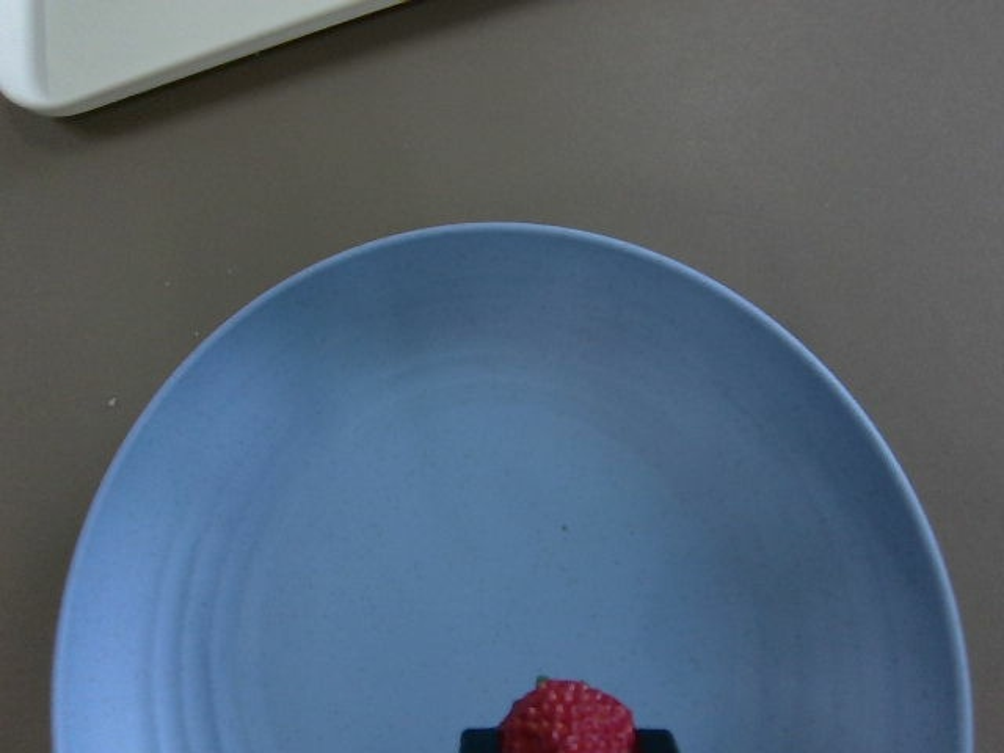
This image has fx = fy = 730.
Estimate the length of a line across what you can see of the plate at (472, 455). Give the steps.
Physical span ~ 21.0 cm
Opposite edges: (101, 487), (910, 487)
Apparent span = 910 - 101 = 809 px
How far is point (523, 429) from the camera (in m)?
0.210
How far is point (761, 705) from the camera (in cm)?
18.1
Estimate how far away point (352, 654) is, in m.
0.204
